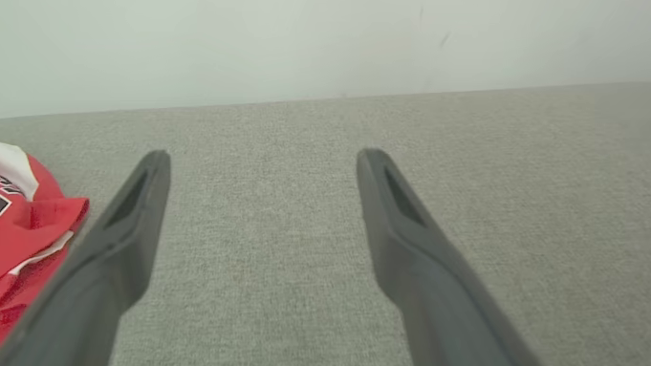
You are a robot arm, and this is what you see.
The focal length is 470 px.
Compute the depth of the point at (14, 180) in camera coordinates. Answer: 10.0 inches
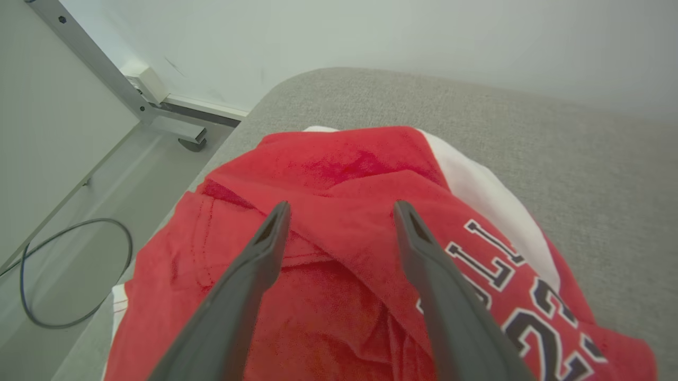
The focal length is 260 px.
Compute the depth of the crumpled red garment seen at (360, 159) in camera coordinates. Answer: 5.9 inches
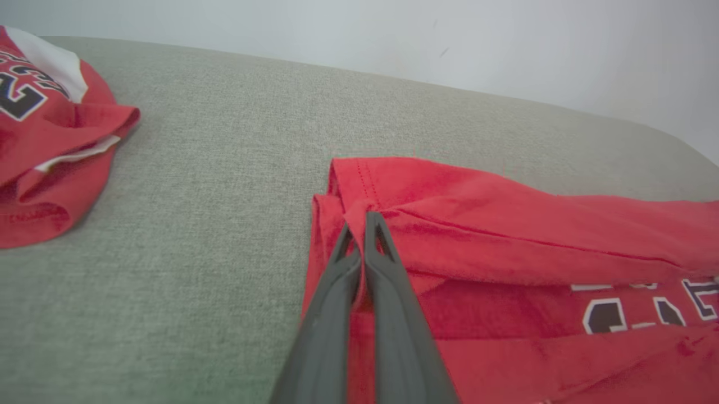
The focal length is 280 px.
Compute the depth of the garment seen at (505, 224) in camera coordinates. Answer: 5.5 inches
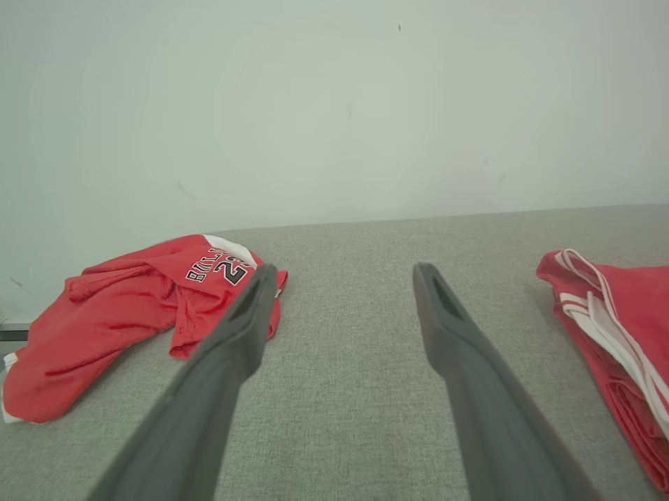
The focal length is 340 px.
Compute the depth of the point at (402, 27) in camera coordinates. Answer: 20.1 inches
